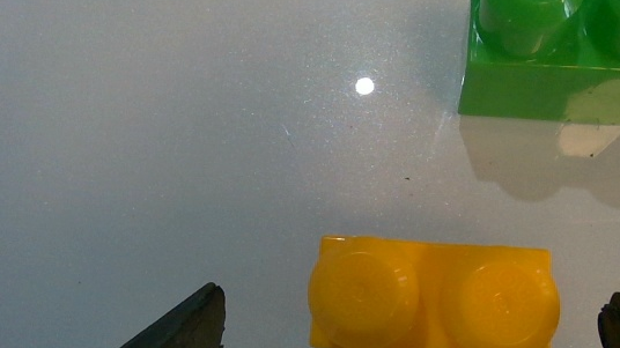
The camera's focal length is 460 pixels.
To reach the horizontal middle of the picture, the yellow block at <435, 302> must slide left.
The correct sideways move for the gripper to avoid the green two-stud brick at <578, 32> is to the left.
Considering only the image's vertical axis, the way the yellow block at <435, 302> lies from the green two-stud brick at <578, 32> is down.
